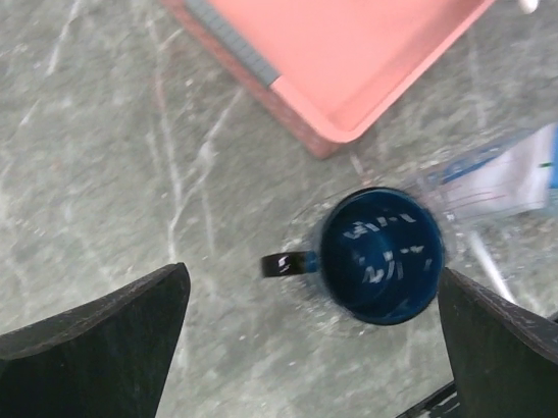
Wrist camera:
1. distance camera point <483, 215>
About 10 inches.
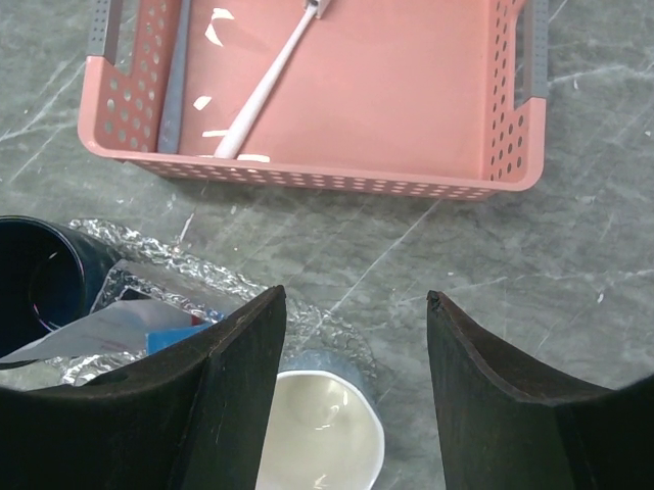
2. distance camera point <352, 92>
About 15 inches.
